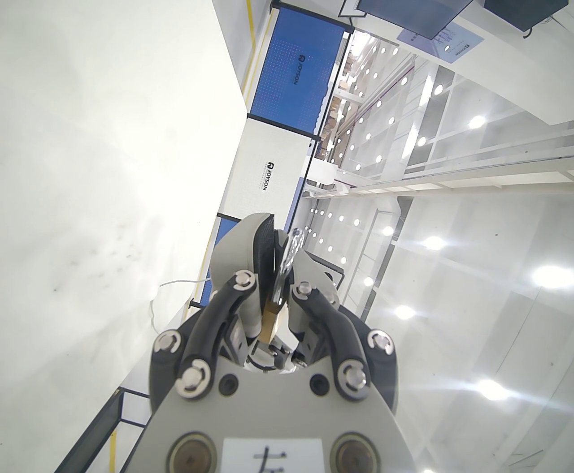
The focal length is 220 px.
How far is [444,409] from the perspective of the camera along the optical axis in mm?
5192

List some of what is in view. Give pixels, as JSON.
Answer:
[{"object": "shackle", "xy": [293, 247]}]

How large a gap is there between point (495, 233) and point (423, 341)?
3.639m

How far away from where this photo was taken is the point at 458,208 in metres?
6.041

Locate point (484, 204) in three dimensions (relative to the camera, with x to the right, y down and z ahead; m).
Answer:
(5.407, -0.873, 5.329)

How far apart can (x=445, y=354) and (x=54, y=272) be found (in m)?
7.788

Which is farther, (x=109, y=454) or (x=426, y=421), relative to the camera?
(x=426, y=421)

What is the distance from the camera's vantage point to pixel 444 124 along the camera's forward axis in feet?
21.106

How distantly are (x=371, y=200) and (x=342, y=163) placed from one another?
107.16 inches

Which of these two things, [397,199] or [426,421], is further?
[397,199]

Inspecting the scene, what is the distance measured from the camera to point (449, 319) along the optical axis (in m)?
5.599

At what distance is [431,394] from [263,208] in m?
7.064

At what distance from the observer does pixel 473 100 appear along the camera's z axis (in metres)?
5.497

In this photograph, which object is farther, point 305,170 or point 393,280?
point 393,280

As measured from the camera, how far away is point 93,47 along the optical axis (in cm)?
12.5

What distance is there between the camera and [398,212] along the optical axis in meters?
8.231

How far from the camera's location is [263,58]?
2.771 meters

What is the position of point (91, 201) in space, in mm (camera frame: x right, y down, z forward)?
(-159, -30, 174)
